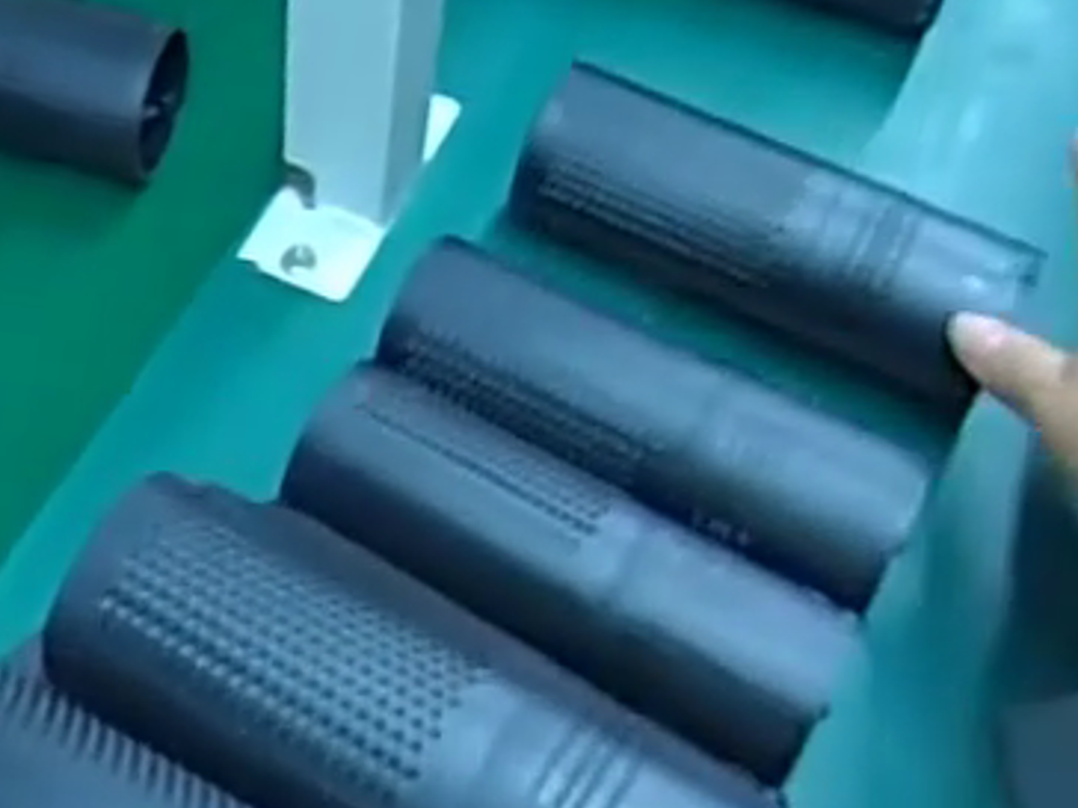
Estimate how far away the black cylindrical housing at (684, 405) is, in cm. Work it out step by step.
Edge pixels: (402, 283), (903, 544)
True size ≈ 16.8 cm
Size in pixels = √((903 − 402)² + (544 − 283)²) = 565 px
Focal length ≈ 1890 px
Distance from the camera = focal length × true size ÷ size in pixels = 1890 × 16.8 ÷ 565 = 56.2 cm
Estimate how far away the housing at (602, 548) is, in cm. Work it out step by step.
Edge pixels: (308, 425), (829, 708)
True size ≈ 16.8 cm
Size in pixels = √((829 − 308)² + (708 − 425)²) = 593 px
Distance from the camera = focal length × true size ÷ size in pixels = 1890 × 16.8 ÷ 593 = 53.5 cm
